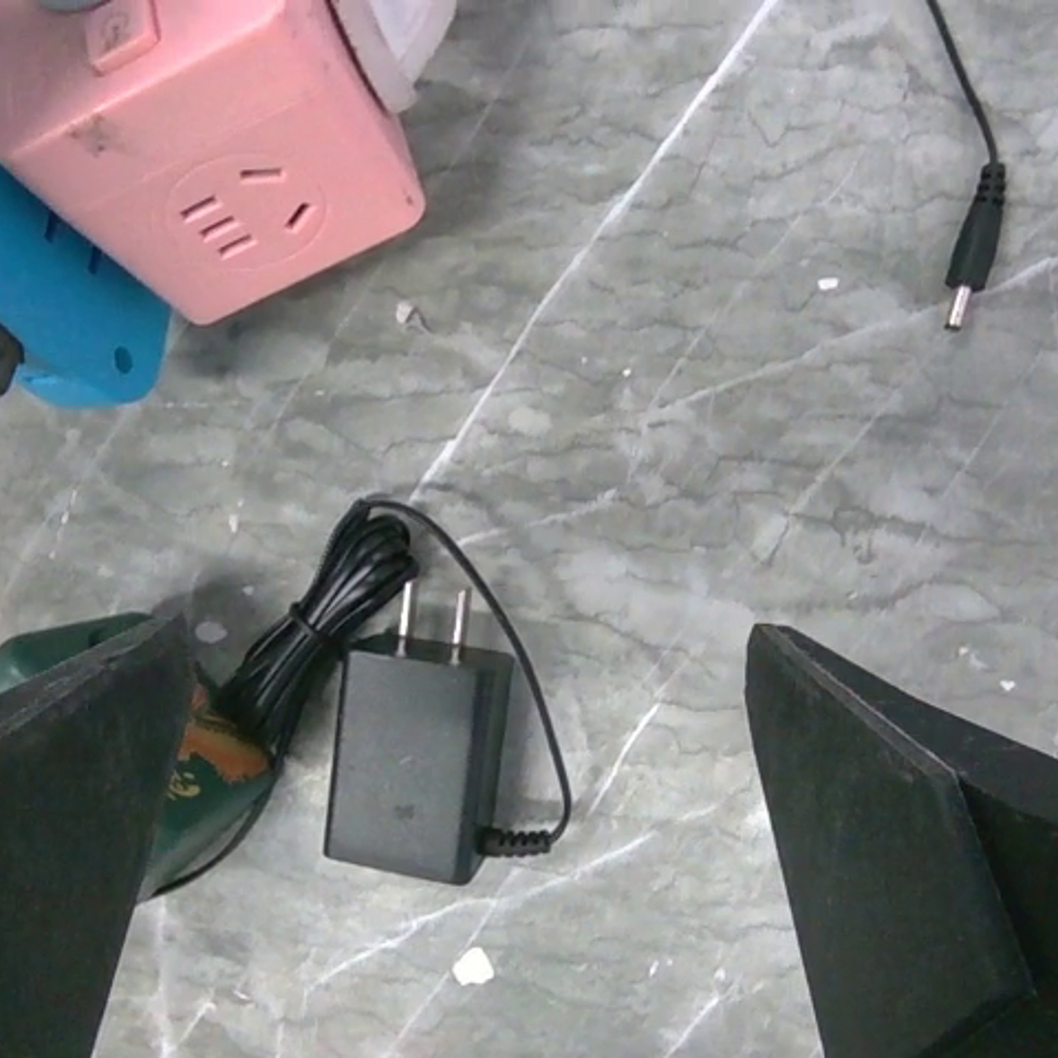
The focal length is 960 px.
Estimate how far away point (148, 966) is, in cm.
25.3
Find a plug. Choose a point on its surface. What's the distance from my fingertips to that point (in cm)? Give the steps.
Where the fingertips would meet: at (469, 645), depth ≈ 14.9 cm
Plug: at (422, 728), depth ≈ 20.8 cm
Ahead = object depth − fingertip depth = 20.8 − 14.9 = 5.9 cm
Right of the fingertips ≈ -1.3 cm
Down from the fingertips ≈ 2.6 cm
Total distance = √(ahead² + right² + down²) = √(5.9² + (-1.3)² + 2.6²) = 6.6 cm
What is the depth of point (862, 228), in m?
0.211
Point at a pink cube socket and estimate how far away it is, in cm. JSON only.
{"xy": [195, 131], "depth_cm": 16.4}
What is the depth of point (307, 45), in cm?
15.6
